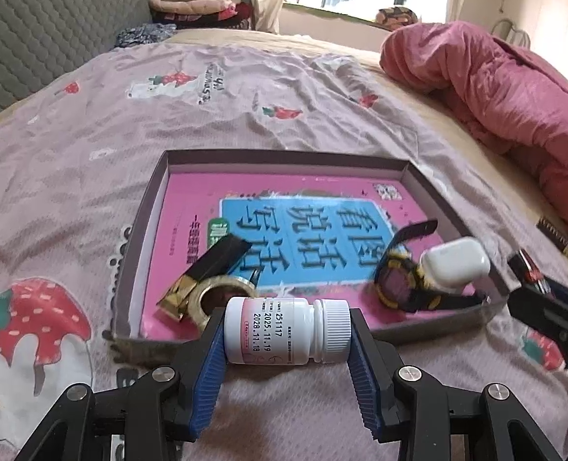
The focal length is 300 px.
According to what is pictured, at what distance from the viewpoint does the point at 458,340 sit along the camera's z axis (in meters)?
0.211

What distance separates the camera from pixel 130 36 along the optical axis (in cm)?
99.2

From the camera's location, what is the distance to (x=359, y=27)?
2393 millimetres

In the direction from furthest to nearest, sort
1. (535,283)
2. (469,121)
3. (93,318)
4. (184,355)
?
(469,121) > (93,318) > (535,283) > (184,355)

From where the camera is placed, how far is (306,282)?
0.230 m

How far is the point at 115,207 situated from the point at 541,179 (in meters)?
0.822

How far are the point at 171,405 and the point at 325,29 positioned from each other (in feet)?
10.063

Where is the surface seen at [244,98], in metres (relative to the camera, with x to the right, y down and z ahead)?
(-0.074, -0.243, 0.519)

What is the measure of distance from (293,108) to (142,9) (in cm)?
138.6

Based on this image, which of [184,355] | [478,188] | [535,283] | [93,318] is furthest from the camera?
[478,188]

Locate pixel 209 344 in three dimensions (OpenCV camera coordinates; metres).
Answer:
(-0.024, 0.037, 0.092)

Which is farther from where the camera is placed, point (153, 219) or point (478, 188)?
point (478, 188)

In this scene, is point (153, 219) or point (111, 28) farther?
point (111, 28)

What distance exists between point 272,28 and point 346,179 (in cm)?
236.0

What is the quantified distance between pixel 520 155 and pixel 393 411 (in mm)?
817

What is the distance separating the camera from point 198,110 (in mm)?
455

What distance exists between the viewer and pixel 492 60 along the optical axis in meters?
0.603

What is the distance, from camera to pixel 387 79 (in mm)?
956

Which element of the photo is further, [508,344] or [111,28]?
[111,28]

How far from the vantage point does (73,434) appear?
0.047 m

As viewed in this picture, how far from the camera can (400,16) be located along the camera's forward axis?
2237 mm

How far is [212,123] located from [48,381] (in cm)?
39.0

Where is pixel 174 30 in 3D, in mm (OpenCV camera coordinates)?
(-557, -1014, 1219)
